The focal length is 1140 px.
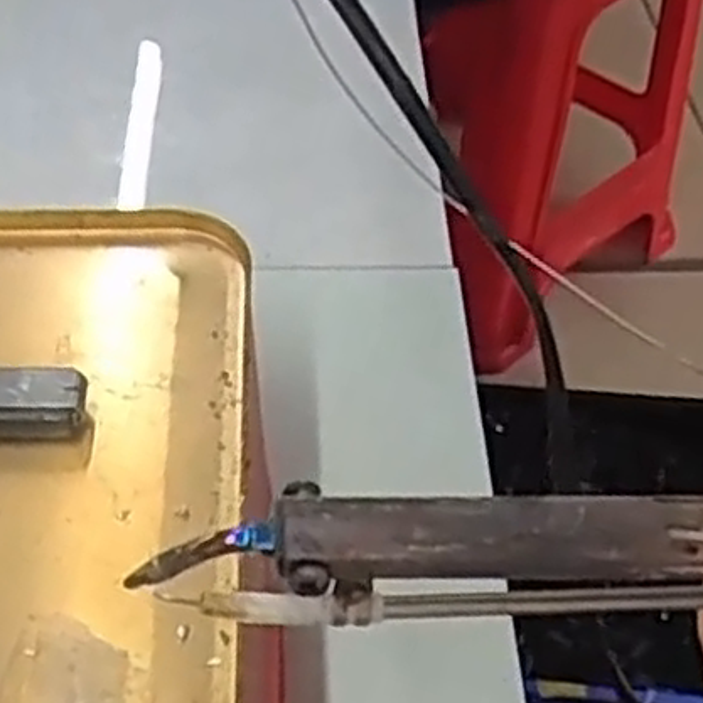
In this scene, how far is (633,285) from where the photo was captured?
4.945 feet

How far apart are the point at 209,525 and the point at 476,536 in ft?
0.244

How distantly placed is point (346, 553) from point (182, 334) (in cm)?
10.5

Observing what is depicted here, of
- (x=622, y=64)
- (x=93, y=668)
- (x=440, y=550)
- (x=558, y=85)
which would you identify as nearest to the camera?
(x=440, y=550)

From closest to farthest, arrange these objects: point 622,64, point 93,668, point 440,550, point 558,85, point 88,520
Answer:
1. point 440,550
2. point 93,668
3. point 88,520
4. point 558,85
5. point 622,64

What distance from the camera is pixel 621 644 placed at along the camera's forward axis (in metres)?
1.051

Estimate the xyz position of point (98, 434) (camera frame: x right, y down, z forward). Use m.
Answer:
(-0.057, 0.019, 0.250)

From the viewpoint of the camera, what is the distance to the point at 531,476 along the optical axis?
45.48 inches

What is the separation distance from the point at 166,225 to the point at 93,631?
113 mm

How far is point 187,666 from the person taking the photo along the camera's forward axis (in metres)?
0.214

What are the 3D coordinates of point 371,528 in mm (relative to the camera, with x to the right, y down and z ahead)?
(3, 28, 181)

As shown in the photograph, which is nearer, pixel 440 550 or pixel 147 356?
pixel 440 550

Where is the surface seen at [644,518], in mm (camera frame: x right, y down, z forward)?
(45, 26, 188)

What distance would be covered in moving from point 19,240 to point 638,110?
130.1 centimetres

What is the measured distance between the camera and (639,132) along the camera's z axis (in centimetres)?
149.6

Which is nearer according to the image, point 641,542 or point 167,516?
point 641,542

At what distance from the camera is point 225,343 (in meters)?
0.269

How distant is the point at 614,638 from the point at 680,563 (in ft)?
3.010

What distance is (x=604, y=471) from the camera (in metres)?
1.229

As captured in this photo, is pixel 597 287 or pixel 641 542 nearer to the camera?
pixel 641 542

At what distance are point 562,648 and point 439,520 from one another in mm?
903

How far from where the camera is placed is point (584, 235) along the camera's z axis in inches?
57.68

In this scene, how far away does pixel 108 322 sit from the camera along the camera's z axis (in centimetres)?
27.4
